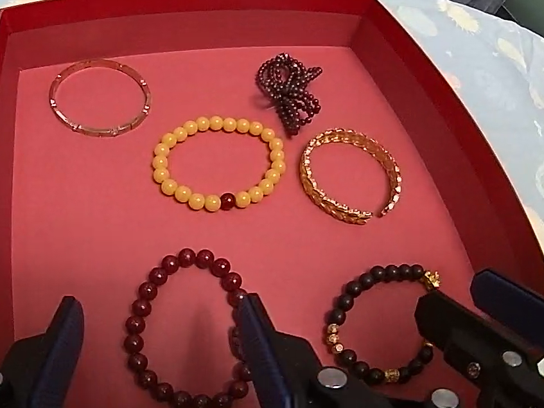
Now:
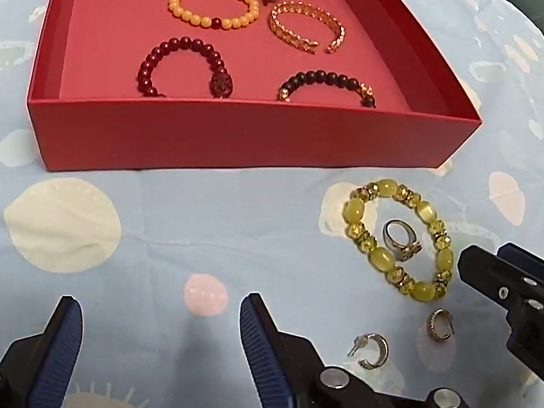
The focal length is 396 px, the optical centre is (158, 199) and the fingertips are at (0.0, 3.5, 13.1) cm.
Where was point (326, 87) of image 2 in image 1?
[385, 287]
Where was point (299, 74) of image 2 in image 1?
[351, 284]
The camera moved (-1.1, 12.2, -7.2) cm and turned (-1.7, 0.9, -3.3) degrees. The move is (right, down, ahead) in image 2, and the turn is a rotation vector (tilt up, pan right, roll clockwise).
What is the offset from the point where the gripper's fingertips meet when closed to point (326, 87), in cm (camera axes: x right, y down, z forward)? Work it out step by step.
Same point in image 1: (385, 287)
Lens distortion: too large to triangulate
Estimated depth ≈ 23.5 cm
Right of the camera ≈ 11.0 cm
Down from the camera ≈ -7.4 cm
Offset = (right, down, depth) - fingertips = (11.0, -7.4, 23.5) - (0.0, 3.5, 13.1) = (11.0, -10.9, 10.4) cm
If I closed now, would that point be between the fingertips? no
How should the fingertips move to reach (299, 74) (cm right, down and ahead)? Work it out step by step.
Same point in image 1: (351, 284)
Lens distortion: too large to triangulate
Estimated depth ≈ 23.0 cm
Right of the camera ≈ 8.9 cm
Down from the camera ≈ -7.9 cm
Offset = (right, down, depth) - fingertips = (8.9, -7.9, 23.0) - (0.0, 3.5, 13.1) = (8.9, -11.4, 9.9) cm
If I closed now, would that point be between the fingertips? no
